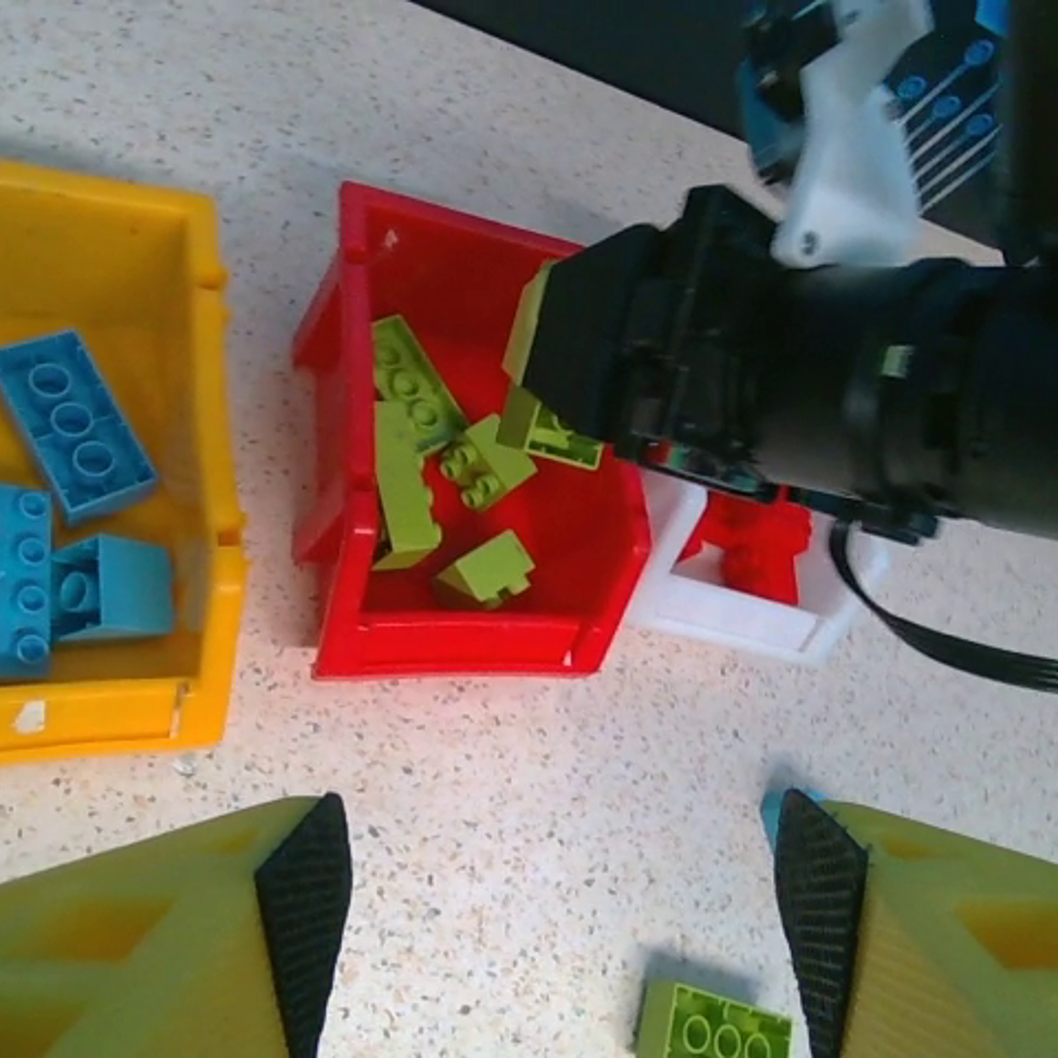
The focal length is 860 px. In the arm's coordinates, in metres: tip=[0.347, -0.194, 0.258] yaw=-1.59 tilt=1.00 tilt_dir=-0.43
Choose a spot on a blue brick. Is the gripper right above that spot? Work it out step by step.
Blue brick: pixel (109, 578)
Going straight down, the gripper lands at: (183, 880)
Offset right in the picture ≈ -0.043 m
Offset up in the picture ≈ 0.090 m
Picture right, in the arm's axes = (cos(yaw), sin(yaw)) = (cos(-1.59), sin(-1.59)) = (-0.019, -1.000)
Picture up, in the arm's axes = (-sin(yaw), cos(yaw)) = (1.000, -0.019)
Move = offset right × picture right + offset up × picture up = -0.043 × (-0.019, -1.000) + 0.090 × (1.000, -0.019) = (0.091, 0.041) m
Target = tip + move = (0.347, -0.194) + (0.091, 0.041) = (0.438, -0.153) m
Length of the move = √(0.091² + 0.041²) = 0.100 m
Lined up (within 0.02 m)? 0.100 ≥ 0.02, so no
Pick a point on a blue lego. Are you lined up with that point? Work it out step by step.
Blue lego: pixel (91, 457)
Going straight down, the gripper lands at: (183, 880)
Offset right in the picture ≈ -0.057 m
Offset up in the picture ≈ 0.137 m
Picture right, in the arm's axes = (cos(yaw), sin(yaw)) = (cos(-1.59), sin(-1.59)) = (-0.019, -1.000)
Picture up, in the arm's axes = (-sin(yaw), cos(yaw)) = (1.000, -0.019)
Move = offset right × picture right + offset up × picture up = -0.057 × (-0.019, -1.000) + 0.137 × (1.000, -0.019) = (0.138, 0.054) m
Target = tip + move = (0.347, -0.194) + (0.138, 0.054) = (0.485, -0.140) m
Length of the move = √(0.138² + 0.054²) = 0.148 m
Lined up (within 0.02 m)? 0.148 ≥ 0.02, so no
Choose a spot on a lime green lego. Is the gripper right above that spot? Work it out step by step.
Lime green lego: pixel (688, 1023)
Going straight down, the gripper lands at: (183, 880)
Offset right in the picture ≈ 0.194 m
Offset up in the picture ≈ -0.050 m
Picture right, in the arm's axes = (cos(yaw), sin(yaw)) = (cos(-1.59), sin(-1.59)) = (-0.019, -1.000)
Picture up, in the arm's axes = (-sin(yaw), cos(yaw)) = (1.000, -0.019)
Move = offset right × picture right + offset up × picture up = 0.194 × (-0.019, -1.000) + (-0.050) × (1.000, -0.019) = (-0.054, -0.193) m
Target = tip + move = (0.347, -0.194) + (-0.054, -0.193) = (0.293, -0.387) m
Length of the move = √((-0.054)² + (-0.193)²) = 0.200 m
Lined up (within 0.02 m)? 0.200 ≥ 0.02, so no
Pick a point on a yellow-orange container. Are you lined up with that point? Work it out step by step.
Yellow-orange container: pixel (31, 252)
Going straight down, the gripper lands at: (183, 880)
Offset right in the picture ≈ -0.089 m
Offset up in the picture ≈ 0.194 m
Picture right, in the arm's axes = (cos(yaw), sin(yaw)) = (cos(-1.59), sin(-1.59)) = (-0.019, -1.000)
Picture up, in the arm's axes = (-sin(yaw), cos(yaw)) = (1.000, -0.019)
Move = offset right × picture right + offset up × picture up = -0.089 × (-0.019, -1.000) + 0.194 × (1.000, -0.019) = (0.196, 0.085) m
Target = tip + move = (0.347, -0.194) + (0.196, 0.085) = (0.543, -0.109) m
Length of the move = √(0.196² + 0.085²) = 0.214 m
Lined up (within 0.02 m)? 0.214 ≥ 0.02, so no
